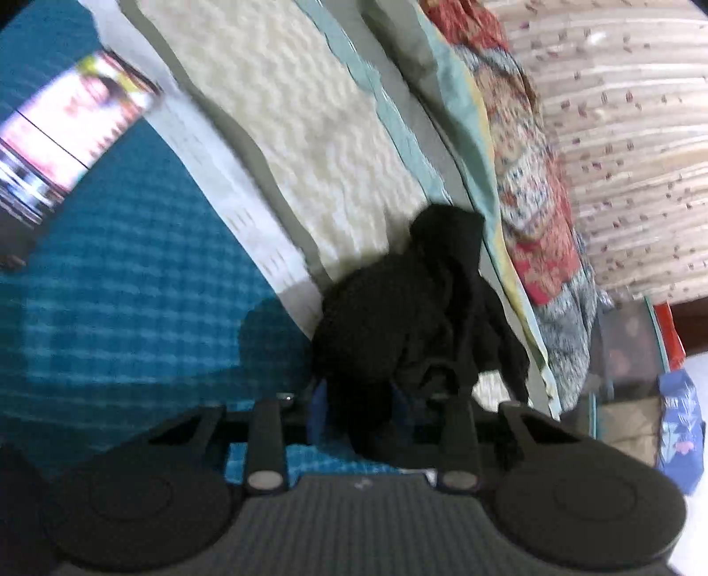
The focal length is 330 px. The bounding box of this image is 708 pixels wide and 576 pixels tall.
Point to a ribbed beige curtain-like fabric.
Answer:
(629,133)

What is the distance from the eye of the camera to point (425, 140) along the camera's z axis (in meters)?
0.503

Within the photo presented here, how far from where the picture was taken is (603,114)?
0.864 meters

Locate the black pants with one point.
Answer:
(412, 319)

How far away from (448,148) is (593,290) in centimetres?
84.1

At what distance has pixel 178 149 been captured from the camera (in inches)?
6.57

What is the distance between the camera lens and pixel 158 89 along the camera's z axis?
0.158m

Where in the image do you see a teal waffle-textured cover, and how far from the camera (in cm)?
(111, 288), 12.6 cm

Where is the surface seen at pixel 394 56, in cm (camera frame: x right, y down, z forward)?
(6.1, -46.0, 48.3)

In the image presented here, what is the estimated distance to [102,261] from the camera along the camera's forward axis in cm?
12.4

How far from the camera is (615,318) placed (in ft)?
4.237

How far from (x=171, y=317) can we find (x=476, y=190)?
0.586 meters

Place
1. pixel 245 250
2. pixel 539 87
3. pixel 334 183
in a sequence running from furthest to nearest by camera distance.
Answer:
pixel 539 87 → pixel 334 183 → pixel 245 250

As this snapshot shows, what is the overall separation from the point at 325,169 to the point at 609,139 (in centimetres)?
133.2

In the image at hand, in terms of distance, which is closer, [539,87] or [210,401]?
[210,401]

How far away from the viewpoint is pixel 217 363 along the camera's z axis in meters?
0.164

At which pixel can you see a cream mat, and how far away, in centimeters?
[310,146], 26.2 centimeters

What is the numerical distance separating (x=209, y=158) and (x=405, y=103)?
43.6cm

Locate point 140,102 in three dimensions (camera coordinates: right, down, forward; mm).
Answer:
(-144, -131, 148)

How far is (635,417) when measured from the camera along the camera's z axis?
2.784ft

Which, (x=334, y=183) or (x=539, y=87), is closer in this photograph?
(x=334, y=183)
